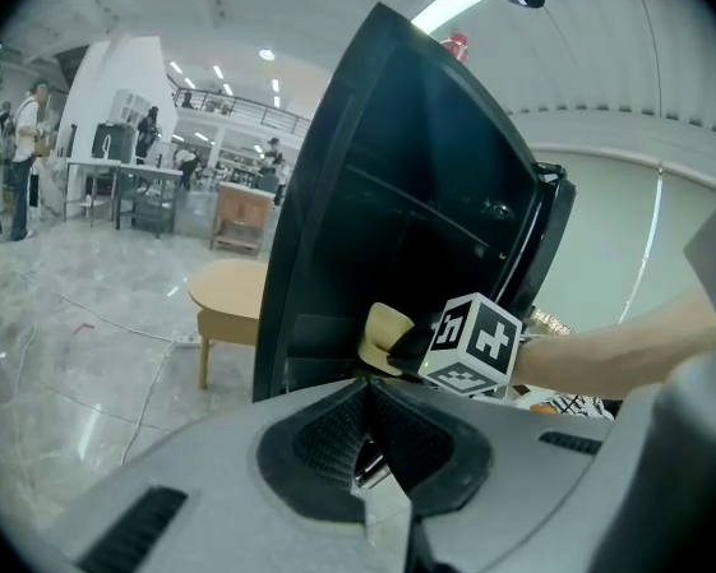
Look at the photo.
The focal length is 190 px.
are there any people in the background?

yes, there are a few

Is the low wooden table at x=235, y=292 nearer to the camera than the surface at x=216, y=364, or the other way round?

Looks like the low wooden table at x=235, y=292.

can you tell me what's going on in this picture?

a gripper is up close to a big open black case or container while an arm with a marker cube near its wrist reaches in from the right, with people and tables in a large bright room behind.

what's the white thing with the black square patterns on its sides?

it's a cube with printed visual markers on it.

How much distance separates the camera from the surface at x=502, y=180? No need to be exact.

The camera is 249 mm from the surface at x=502, y=180.

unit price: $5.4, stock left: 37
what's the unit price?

$5.4

